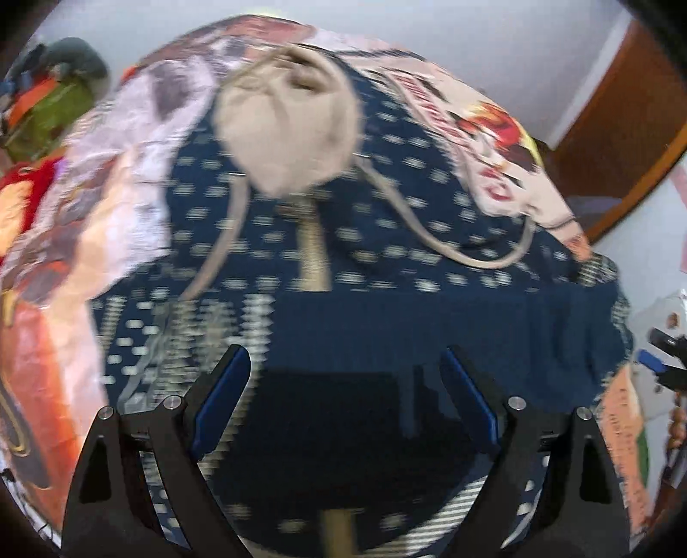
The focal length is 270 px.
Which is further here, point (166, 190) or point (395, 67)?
point (395, 67)

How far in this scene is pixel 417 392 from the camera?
147mm

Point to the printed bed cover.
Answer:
[64, 241]

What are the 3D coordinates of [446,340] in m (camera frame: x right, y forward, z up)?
(0.068, 0.162, -0.041)

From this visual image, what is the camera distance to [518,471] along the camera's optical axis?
40 millimetres

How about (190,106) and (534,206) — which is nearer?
(534,206)

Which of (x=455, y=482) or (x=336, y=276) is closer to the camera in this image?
(x=455, y=482)

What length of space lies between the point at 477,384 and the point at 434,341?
0.282 ft

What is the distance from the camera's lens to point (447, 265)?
0.190 m

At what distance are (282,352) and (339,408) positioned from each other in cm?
5.1

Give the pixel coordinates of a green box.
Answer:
[51, 112]

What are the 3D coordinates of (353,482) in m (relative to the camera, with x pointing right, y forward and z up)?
(0.005, 0.119, -0.117)

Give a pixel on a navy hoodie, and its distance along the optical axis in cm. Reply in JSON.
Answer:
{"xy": [430, 241], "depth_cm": 18.9}

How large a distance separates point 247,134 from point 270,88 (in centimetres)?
7.0

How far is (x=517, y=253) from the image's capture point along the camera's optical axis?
194mm

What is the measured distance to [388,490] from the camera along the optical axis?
115 millimetres

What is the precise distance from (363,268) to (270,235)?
0.075m

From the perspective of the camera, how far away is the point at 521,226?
19.8cm

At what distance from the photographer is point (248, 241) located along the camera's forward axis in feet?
0.614

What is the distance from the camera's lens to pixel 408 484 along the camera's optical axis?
0.380 feet
